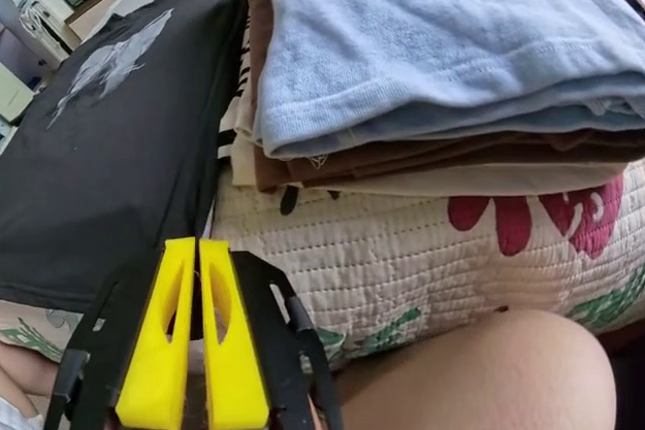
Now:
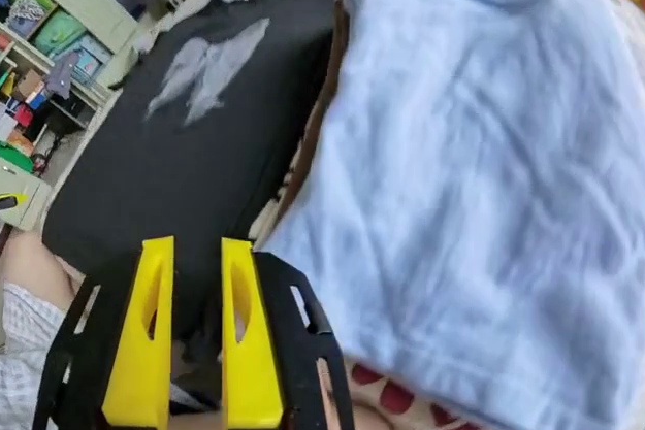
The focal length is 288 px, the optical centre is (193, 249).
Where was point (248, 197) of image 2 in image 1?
[199, 123]
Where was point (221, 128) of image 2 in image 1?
[143, 89]
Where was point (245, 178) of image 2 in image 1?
[188, 111]
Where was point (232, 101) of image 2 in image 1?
[151, 62]
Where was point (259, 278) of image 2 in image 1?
moved
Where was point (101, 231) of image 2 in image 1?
[13, 246]
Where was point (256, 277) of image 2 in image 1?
moved
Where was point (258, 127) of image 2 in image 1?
[188, 70]
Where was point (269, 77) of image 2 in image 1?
[188, 37]
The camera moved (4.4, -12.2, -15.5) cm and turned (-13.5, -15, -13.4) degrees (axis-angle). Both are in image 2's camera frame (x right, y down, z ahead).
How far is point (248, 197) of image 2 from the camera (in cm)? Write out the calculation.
In image 1: (199, 123)
Lens distortion: too large to triangulate
Estimated depth ≈ 41.2 cm
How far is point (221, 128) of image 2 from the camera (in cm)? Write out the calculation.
In image 1: (143, 89)
Lens distortion: too large to triangulate
Estimated depth ≈ 48.4 cm
